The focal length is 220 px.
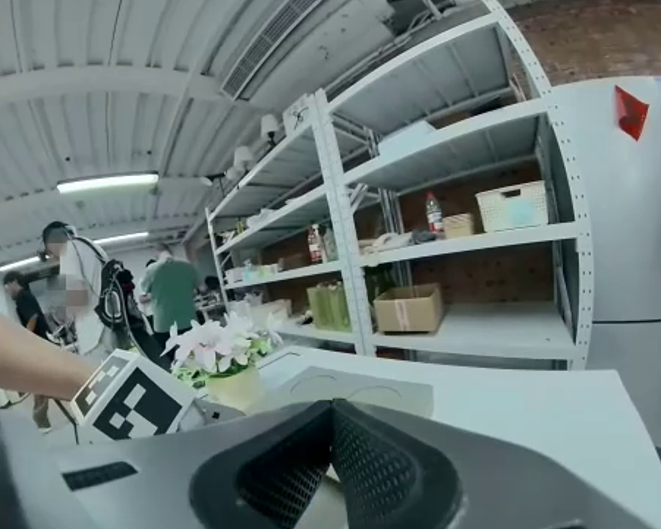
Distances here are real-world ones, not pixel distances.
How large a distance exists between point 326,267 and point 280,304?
920 mm

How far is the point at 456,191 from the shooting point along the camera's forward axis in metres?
1.297

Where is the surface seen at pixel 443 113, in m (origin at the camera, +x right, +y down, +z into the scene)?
(0.709, -0.981, 1.213)

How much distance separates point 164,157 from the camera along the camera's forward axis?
238.3cm

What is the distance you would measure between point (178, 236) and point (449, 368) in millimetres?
6249

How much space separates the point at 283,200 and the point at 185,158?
5.682ft

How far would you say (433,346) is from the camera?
34.59 inches

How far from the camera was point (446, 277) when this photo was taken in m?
1.417

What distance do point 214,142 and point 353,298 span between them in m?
2.830

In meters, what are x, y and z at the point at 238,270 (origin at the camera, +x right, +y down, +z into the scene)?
(-0.980, 0.050, 2.259)

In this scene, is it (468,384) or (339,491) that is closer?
(339,491)

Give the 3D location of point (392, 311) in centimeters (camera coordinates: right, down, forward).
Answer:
(28.7, 21.5, 99.2)

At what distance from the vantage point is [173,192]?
347.9 cm

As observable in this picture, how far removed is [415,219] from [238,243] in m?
1.671

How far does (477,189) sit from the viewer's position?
3.974ft

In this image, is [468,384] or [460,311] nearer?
[468,384]

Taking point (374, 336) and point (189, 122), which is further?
point (189, 122)

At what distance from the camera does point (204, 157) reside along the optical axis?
2.834m

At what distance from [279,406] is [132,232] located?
18.503 ft

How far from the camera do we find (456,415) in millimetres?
248

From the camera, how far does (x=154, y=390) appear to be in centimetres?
12.3

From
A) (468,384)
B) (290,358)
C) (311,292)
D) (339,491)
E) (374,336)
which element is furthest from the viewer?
(311,292)

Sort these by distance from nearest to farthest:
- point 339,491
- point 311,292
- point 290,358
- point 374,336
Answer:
point 339,491
point 290,358
point 374,336
point 311,292
